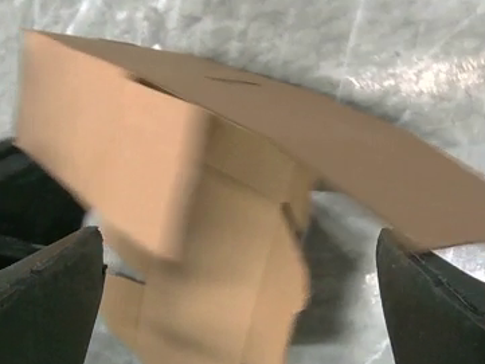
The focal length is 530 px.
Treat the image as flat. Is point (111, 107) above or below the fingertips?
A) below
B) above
B
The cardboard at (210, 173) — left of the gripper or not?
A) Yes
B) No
A
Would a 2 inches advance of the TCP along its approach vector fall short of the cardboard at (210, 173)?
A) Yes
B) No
A
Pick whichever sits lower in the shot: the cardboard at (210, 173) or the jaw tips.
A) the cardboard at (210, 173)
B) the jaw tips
B
